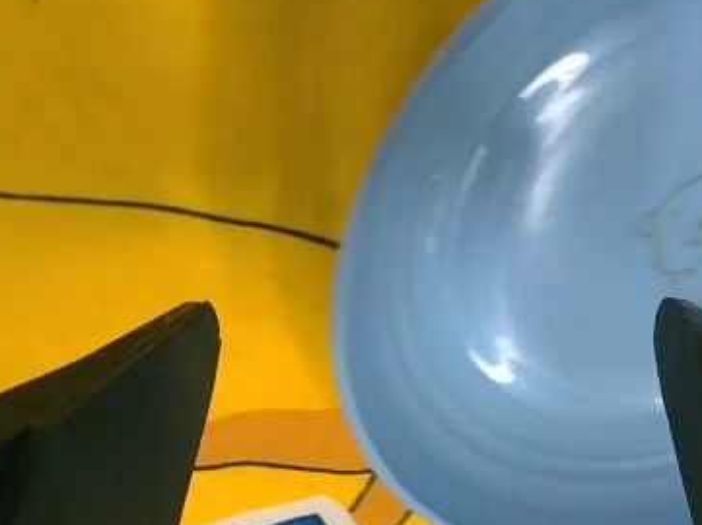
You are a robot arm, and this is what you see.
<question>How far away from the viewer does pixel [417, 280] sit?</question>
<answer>Roughly 18 centimetres.</answer>
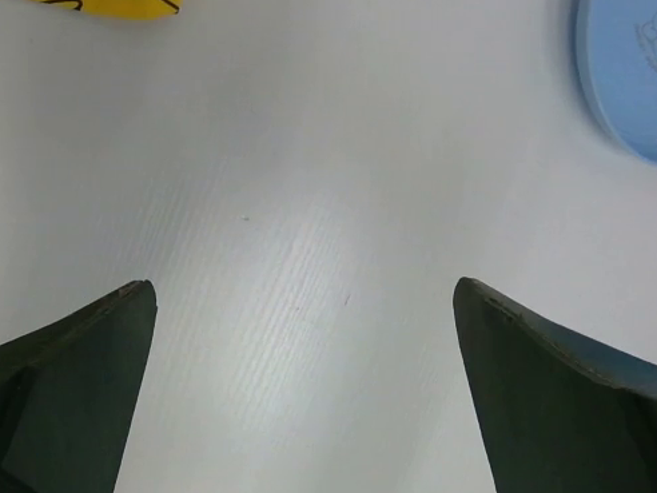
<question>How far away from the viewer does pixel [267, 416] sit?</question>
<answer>Roughly 33 centimetres.</answer>
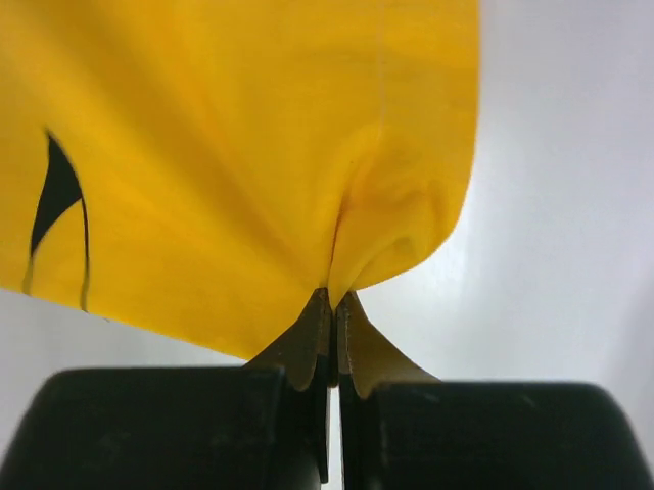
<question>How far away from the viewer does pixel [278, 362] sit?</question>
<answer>Roughly 8 centimetres.</answer>
